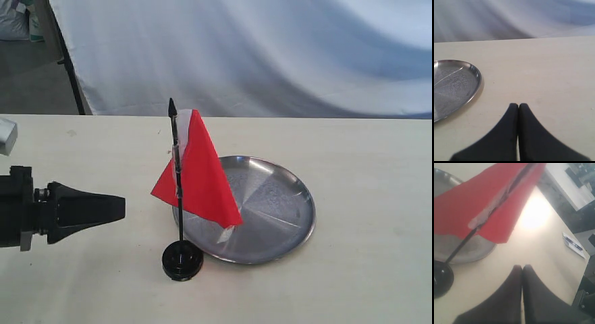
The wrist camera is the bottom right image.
Input: From where this photo was taken, how far away is the point at x=534, y=281? Report lengths in metres.
Output: 0.091
Input: From where the camera is, is the point at x=579, y=281 the more distant one compared to the point at x=551, y=281? Answer yes or no.
Output: yes
Input: Please give distance of the point at x=551, y=281 from the point at x=579, y=281. Report lengths in metres.
Output: 0.178
Input: Does the point at x=580, y=224 appear closer to the camera than the point at x=438, y=288 in this picture? Answer yes or no.
Output: no
